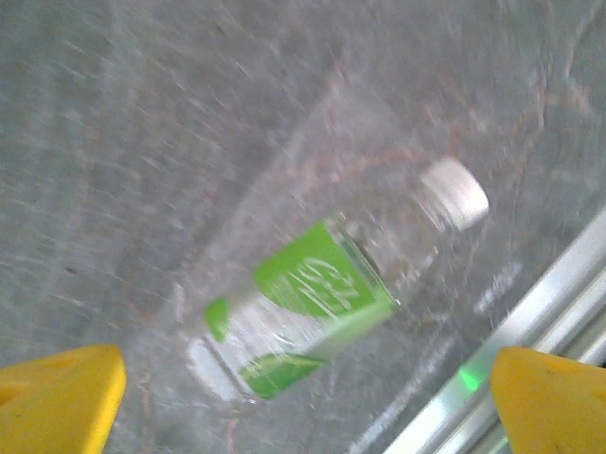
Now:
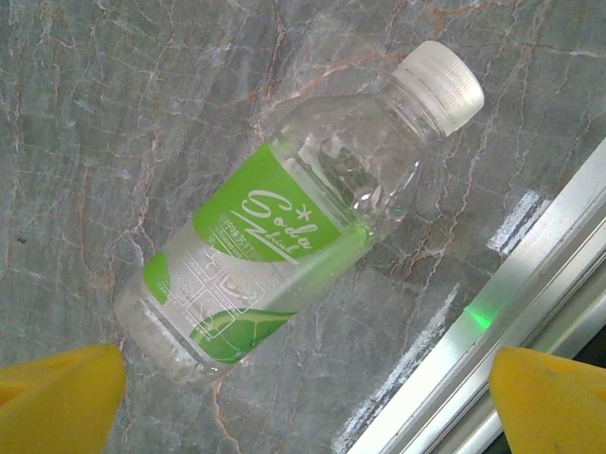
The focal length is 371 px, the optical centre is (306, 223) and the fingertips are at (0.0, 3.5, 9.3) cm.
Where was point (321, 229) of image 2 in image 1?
[360, 294]
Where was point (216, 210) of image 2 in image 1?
[275, 270]
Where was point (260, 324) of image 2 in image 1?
[299, 367]
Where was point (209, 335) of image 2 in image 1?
[256, 373]
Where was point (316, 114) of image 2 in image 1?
[363, 204]
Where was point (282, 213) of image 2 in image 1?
[330, 278]
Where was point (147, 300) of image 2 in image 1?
[206, 338]
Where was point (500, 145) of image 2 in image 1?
[496, 236]
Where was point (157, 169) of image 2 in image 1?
[207, 222]
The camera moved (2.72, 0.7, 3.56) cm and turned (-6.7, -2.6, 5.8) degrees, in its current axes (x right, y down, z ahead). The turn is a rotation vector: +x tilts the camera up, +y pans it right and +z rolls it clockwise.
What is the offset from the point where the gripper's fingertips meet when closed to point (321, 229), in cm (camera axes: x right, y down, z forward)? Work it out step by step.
Match in image 1: (360, 294)
Lens distortion: small
With the camera's turn undone = (360, 294) rotated by (6.7, 2.6, -5.8) degrees = (381, 244)
Shift in x = 381 - 321 = 60 px
Pixels from centre = 381 - 306 = 75 px
Depth = (focal length * move right - pixels from centre * move ahead) / shift = (371 * 2.72 - 75 * 3.56) / 60 = (1009.12 - 267) / 60 = 742.12 / 60 = 12.4 cm
Right of the camera = (x - centre x) * depth / focal length = (321 - 306) * 12.4 / 371 = 0.5 cm
Down from the camera = (y - centre y) * depth / focal length = (229 - 223) * 12.4 / 371 = 0.2 cm
From the fingertips = (right, down, depth) - fingertips = (0.5, 0.2, 12.4) - (0.0, 3.5, 9.3) = (0.5, -3.3, 3.1) cm
Between the fingers? no
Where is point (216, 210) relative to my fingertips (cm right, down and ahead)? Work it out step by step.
Match in image 1: (275, 270)
Lens distortion: small
With the camera's turn undone = (275, 270) rotated by (6.7, 2.6, -5.8) degrees = (295, 228)
Shift in x = 295 - 216 = 79 px
Pixels from centre = 295 - 306 = -11 px
Depth = (focal length * move right - pixels from centre * move ahead) / shift = (371 * 2.72 - (-11) * 3.56) / 79 = (1009.12 - (-39.16)) / 79 = 1048.28 / 79 = 13.3 cm
Right of the camera = (x - centre x) * depth / focal length = (216 - 306) * 13.3 / 371 = -3.2 cm
Down from the camera = (y - centre y) * depth / focal length = (210 - 223) * 13.3 / 371 = -0.5 cm
From the fingertips = (right, down, depth) - fingertips = (-3.2, -0.5, 13.3) - (0.0, 3.5, 9.3) = (-3.2, -4.0, 4.0) cm
Between the fingers? no
